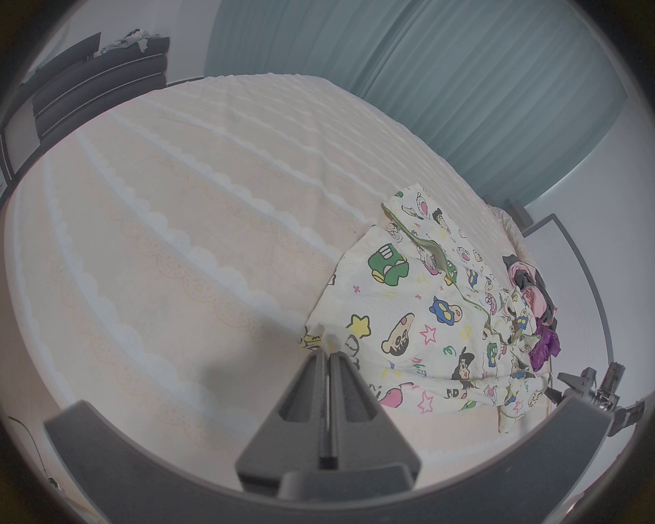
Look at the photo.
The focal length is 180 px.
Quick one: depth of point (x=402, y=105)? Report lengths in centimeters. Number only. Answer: 96.0
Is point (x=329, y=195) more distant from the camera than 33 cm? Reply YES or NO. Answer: NO.
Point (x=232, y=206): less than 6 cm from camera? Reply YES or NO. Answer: NO.
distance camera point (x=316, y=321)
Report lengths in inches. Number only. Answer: 5.2
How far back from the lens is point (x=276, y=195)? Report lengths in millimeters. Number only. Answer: 177
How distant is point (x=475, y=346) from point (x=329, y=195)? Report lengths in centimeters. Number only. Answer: 28.5
